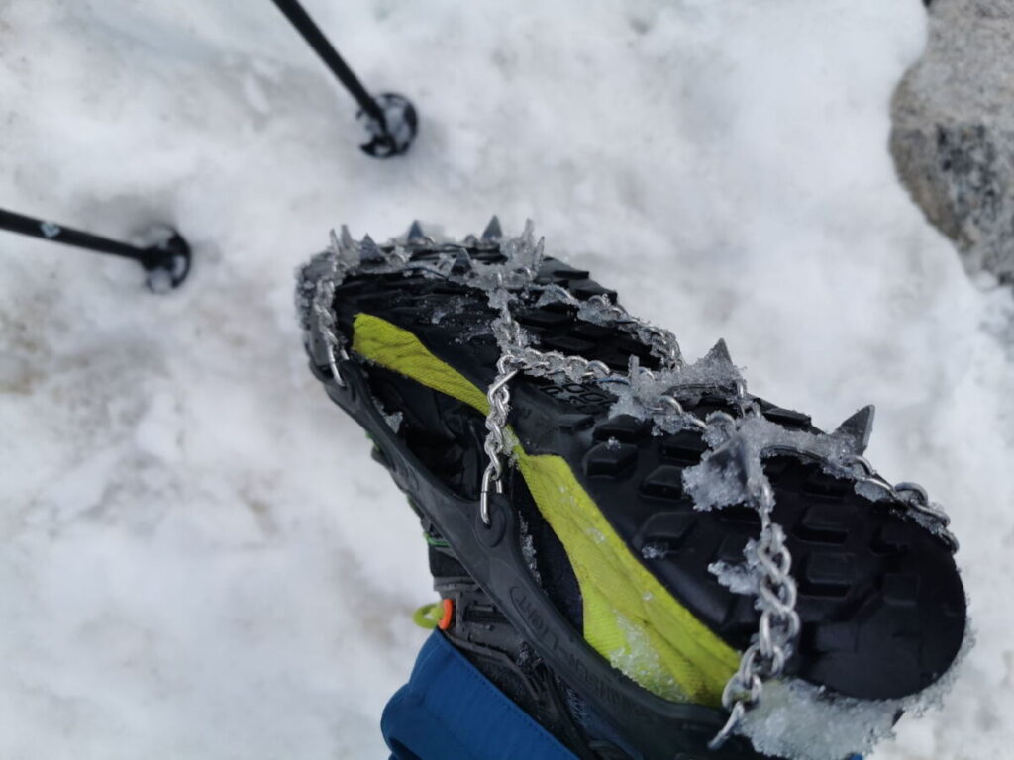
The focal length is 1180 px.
Input: distance camera the yellow fabric panel at x=589, y=550
Output: approx. 44.9 cm
Input: width of the metal chain at x=768, y=624?
Output: approx. 1.3 cm
Input: Any idea how wide the pole tip at x=391, y=127 is?
Output: approx. 4.8 cm
Input: For the metal chain at x=768, y=624 and the pole tip at x=391, y=127, whose distance to the camera is larger?
Output: the pole tip
Input: Give the 3D distance separating the pole tip at x=391, y=127 and the metal chain at x=768, y=624.
Output: approx. 57.3 cm
